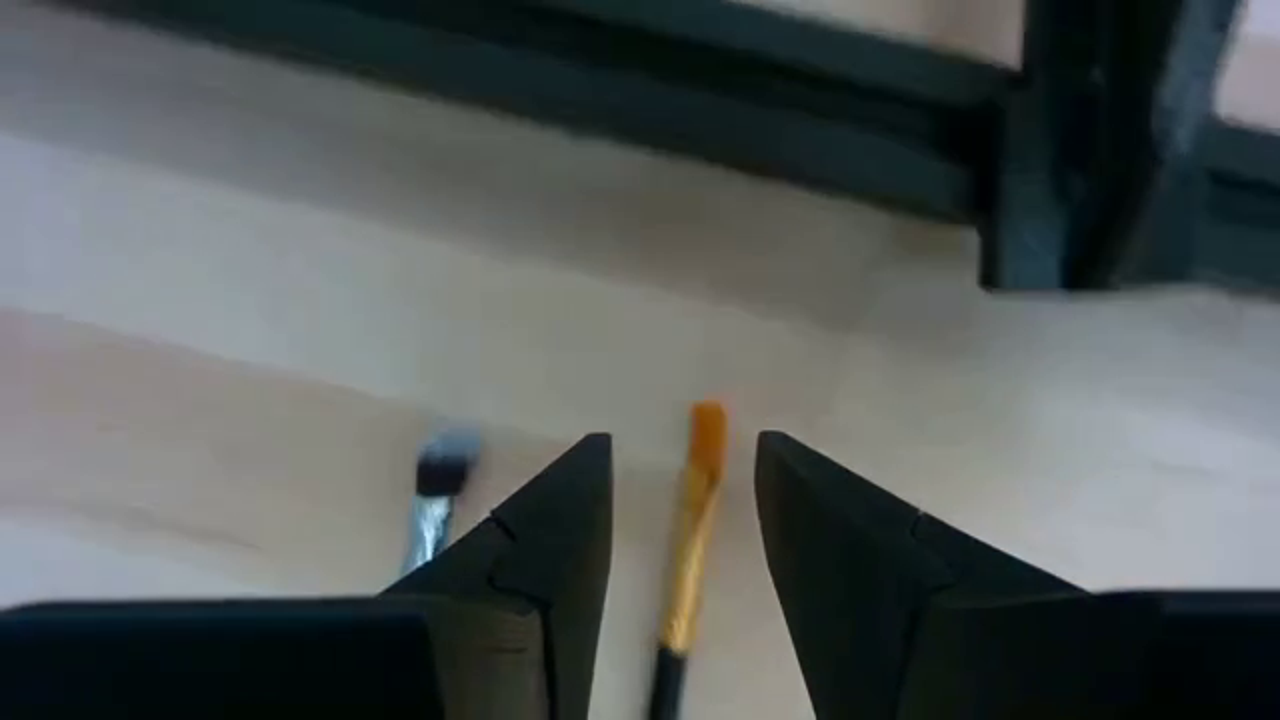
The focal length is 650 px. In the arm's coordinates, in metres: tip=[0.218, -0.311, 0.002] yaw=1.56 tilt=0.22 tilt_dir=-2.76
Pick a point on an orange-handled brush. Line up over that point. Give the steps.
Orange-handled brush: pixel (687, 541)
Going straight down, the gripper lands at: (697, 451)
Gap right in the picture ≈ -0.002 m
Gap up in the picture ≈ -0.018 m
Picture right, in the arm's axes = (cos(yaw), sin(yaw)) = (cos(1.56), sin(1.56)) = (0.011, 1.000)
Picture up, in the arm's axes = (-sin(yaw), cos(yaw)) = (-1.000, 0.011)
Move = gap right · picture right + gap up · picture up = -0.002 · (0.011, 1.000) + (-0.018) · (-1.000, 0.011) = (0.018, -0.002) m
Goal = tip + move = (0.218, -0.311) + (0.018, -0.002) = (0.236, -0.313) m
Length of the move = √(0.018² + (-0.002)²) = 0.018 m
Lined up to begin with (within 0.02 m)? 0.018 < 0.02, so yes
